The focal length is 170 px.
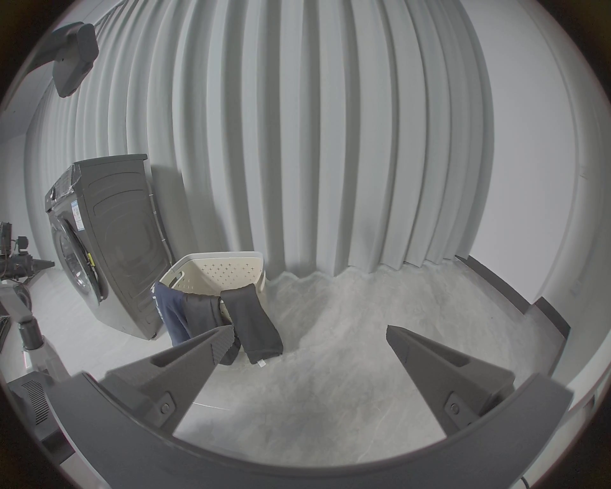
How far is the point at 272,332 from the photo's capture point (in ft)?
1.618

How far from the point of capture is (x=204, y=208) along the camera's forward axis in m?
0.844

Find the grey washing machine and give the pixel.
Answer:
(104, 237)

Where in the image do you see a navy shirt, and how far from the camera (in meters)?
(168, 312), 0.419 meters

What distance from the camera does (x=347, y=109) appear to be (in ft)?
2.124

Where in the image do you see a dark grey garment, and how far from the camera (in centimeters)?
(204,314), 42.8 centimeters

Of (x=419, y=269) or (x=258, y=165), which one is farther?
(x=419, y=269)

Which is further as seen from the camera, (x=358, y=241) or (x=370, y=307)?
(x=358, y=241)

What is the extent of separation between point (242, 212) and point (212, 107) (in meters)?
0.594

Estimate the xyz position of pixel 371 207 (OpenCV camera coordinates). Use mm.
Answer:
(372, -211, 904)

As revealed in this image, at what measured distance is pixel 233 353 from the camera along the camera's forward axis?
47.3 centimetres

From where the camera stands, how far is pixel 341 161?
76.1 cm

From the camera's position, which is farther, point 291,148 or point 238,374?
point 291,148

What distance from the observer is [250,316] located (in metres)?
0.451

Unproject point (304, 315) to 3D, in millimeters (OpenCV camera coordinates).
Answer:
(-11, 354, 798)

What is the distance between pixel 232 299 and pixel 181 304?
18.2 centimetres

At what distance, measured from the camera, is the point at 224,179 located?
2.445 feet

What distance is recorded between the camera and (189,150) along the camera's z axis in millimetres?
676

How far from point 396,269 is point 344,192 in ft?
2.246

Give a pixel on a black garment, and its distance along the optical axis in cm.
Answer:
[251,322], 45.6 cm

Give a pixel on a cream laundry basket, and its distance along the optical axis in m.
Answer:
(209, 270), 0.684 m

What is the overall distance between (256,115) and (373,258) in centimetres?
102.9
